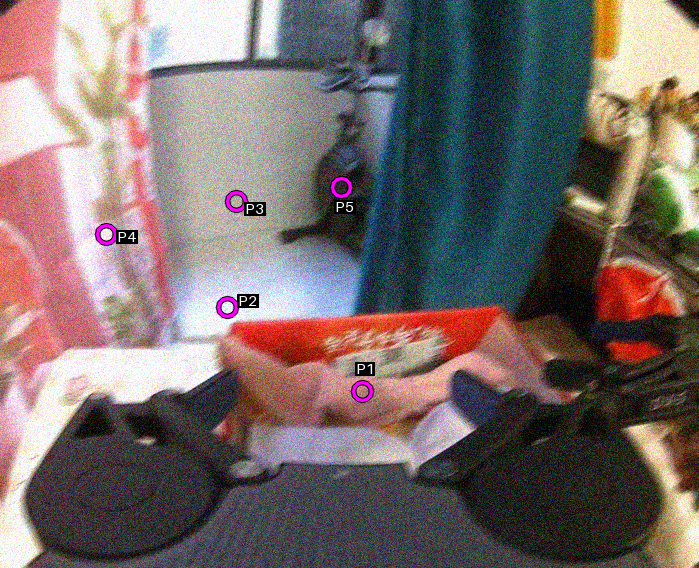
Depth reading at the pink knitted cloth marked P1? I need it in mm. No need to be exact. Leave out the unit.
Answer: 255
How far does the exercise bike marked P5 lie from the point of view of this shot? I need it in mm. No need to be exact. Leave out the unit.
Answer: 1510
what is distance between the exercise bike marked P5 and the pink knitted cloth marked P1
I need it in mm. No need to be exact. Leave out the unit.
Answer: 1388
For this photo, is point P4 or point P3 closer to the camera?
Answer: point P4
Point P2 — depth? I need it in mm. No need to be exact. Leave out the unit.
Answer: 1330
